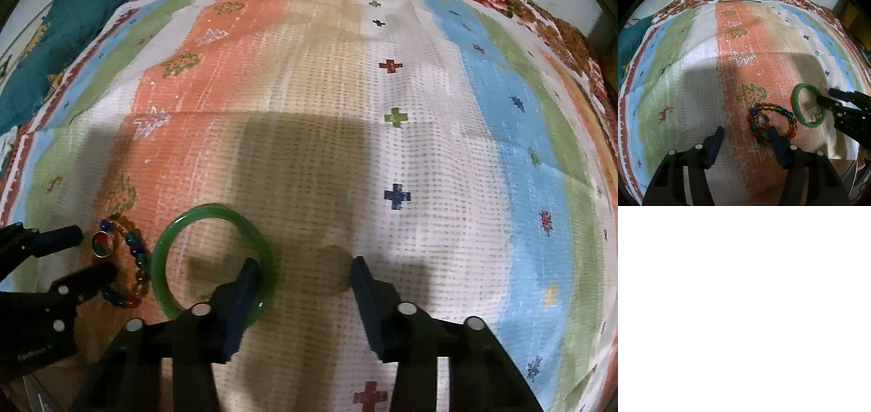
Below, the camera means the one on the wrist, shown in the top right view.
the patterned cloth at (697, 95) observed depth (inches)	4.9
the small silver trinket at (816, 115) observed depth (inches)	5.0
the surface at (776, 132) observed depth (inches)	3.9
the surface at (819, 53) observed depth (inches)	6.6
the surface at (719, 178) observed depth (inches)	3.7
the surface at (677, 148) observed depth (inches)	3.9
